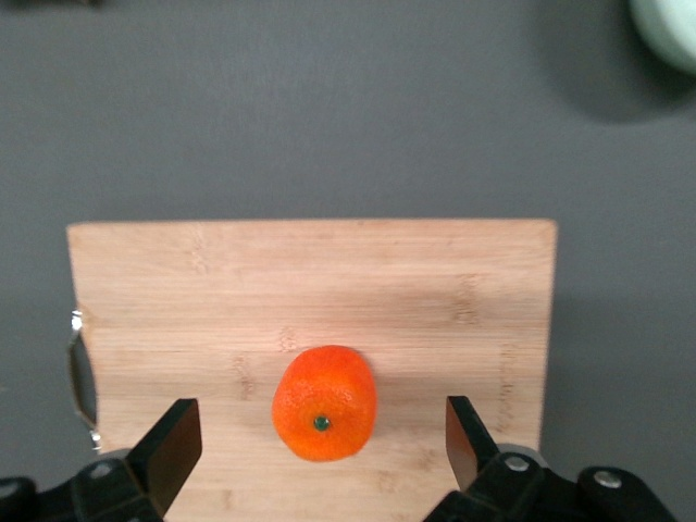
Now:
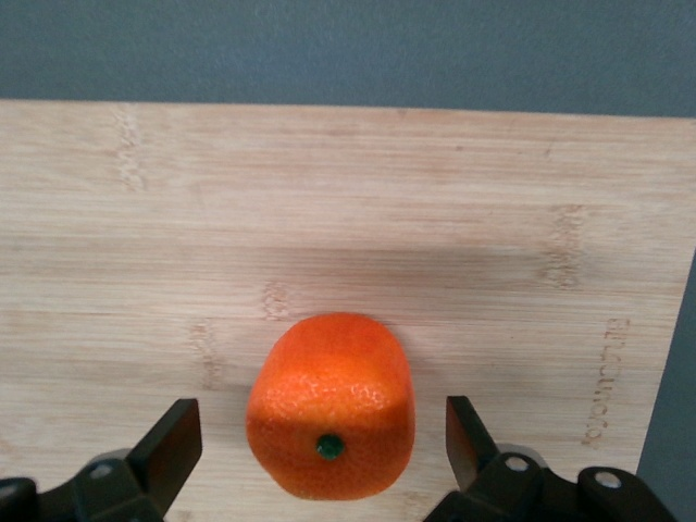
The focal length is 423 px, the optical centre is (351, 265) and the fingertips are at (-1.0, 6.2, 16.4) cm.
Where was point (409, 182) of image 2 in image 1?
[367, 264]
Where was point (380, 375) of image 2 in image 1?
[349, 380]
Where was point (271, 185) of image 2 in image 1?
[283, 268]
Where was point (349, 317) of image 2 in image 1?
[334, 347]
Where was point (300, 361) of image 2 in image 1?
[303, 373]
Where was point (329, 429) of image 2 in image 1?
[320, 412]
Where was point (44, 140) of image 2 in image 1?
[147, 246]
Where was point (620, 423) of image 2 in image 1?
[521, 415]
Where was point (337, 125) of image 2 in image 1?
[322, 232]
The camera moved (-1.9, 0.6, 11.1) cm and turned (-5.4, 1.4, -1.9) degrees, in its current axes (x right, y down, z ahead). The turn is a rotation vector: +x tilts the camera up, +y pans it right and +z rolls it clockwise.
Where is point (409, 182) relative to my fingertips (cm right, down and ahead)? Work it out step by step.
In image 1: (367, 264)
Lens distortion: small
Without the rotation = (367, 264) rotated by (5.4, -1.4, 1.9) degrees = (357, 224)
Disparity in x = 357 - 409 = -52 px
Pixels from centre = 357 - 351 = 6 px
Depth = (focal length * move right - pixels from centre * move ahead) / disparity = (423 * (-1.9) - 6 * 11.1) / (-52) = (-803.7 - 66.6) / (-52) = -870.3 / (-52) = 16.7 cm
Right of the camera = (x - centre x) * depth / focal length = (409 - 351) * 16.7 / 423 = 2.3 cm
Down from the camera = (y - centre y) * depth / focal length = (182 - 265) * 16.7 / 423 = -3.3 cm
Offset = (right, down, depth) - fingertips = (2.3, -3.3, 16.7) - (-1.0, 6.2, 16.4) = (3.3, -9.5, 0.3) cm
If I closed now, would that point be between the fingertips? no
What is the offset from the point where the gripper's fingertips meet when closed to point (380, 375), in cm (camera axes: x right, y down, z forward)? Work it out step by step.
In image 1: (349, 380)
Lens distortion: small
Without the rotation = (349, 380) rotated by (5.4, -1.4, 1.9) degrees = (336, 338)
Disparity in x = 336 - 380 = -44 px
Pixels from centre = 336 - 351 = -15 px
Depth = (focal length * move right - pixels from centre * move ahead) / disparity = (423 * (-1.9) - (-15) * 11.1) / (-44) = (-803.7 - (-166.5)) / (-44) = -637.2 / (-44) = 14.5 cm
Right of the camera = (x - centre x) * depth / focal length = (380 - 351) * 14.5 / 423 = 1.0 cm
Down from the camera = (y - centre y) * depth / focal length = (375 - 265) * 14.5 / 423 = 3.8 cm
Offset = (right, down, depth) - fingertips = (1.0, 3.8, 14.5) - (-1.0, 6.2, 16.4) = (2.0, -2.4, -1.9) cm
If I closed now, would that point be between the fingertips? no
